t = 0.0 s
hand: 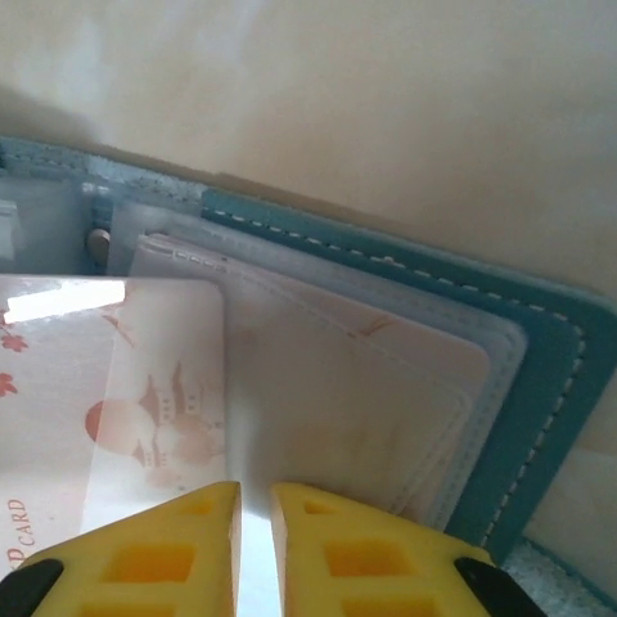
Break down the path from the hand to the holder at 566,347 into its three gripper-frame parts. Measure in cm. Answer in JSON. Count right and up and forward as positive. {"right_cm": 3.8, "up_cm": 4.2, "forward_cm": -1.5}
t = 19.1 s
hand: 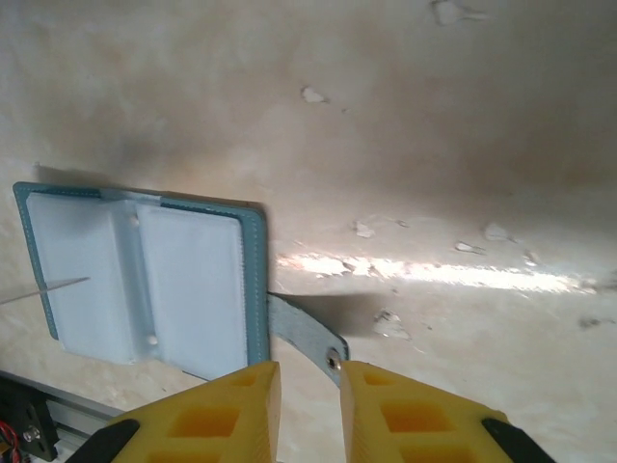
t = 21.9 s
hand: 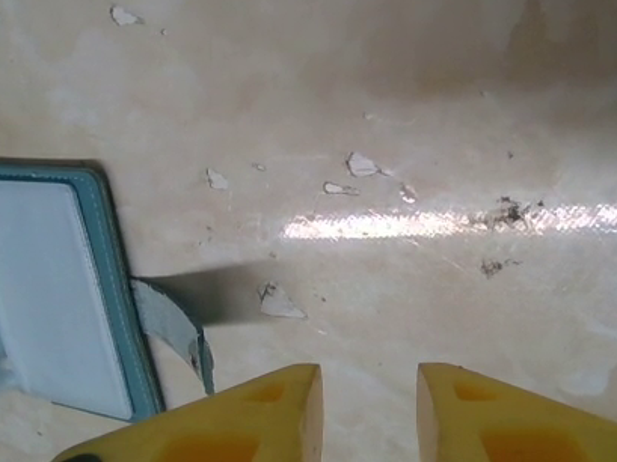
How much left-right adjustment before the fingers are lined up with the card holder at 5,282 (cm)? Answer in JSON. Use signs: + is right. {"right_cm": -13.5}
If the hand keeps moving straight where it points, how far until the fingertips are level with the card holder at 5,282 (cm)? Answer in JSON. {"value_cm": 11.0}
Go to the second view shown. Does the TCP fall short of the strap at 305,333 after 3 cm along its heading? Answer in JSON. {"value": true}
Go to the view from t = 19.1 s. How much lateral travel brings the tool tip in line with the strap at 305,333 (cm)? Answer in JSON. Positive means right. {"right_cm": -0.2}
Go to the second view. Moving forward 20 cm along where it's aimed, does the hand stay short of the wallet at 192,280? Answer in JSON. {"value": false}
